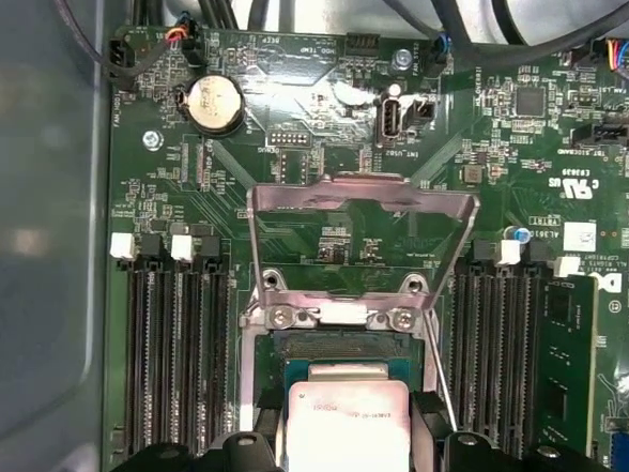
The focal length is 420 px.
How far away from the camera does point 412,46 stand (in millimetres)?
168

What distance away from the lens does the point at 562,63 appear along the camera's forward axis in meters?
0.168

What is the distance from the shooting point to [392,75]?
0.167 metres

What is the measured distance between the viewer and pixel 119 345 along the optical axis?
0.163 metres

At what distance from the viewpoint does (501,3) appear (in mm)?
171

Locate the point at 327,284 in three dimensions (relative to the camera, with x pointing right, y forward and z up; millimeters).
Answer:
(5, 166, -19)

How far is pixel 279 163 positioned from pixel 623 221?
5.56 inches

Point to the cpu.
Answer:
(346, 438)

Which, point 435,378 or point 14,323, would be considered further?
point 435,378

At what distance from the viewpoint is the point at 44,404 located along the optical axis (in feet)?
0.435

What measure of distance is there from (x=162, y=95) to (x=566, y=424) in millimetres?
191

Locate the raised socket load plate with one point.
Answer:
(362, 197)

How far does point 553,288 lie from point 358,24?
0.436 ft

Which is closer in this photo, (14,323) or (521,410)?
(14,323)

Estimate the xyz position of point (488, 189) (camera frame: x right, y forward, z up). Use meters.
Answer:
(0.070, 0.168, 0.018)

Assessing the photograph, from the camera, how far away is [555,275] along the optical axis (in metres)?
0.151

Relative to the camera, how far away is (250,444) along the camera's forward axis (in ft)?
0.332

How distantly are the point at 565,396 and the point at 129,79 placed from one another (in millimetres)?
195
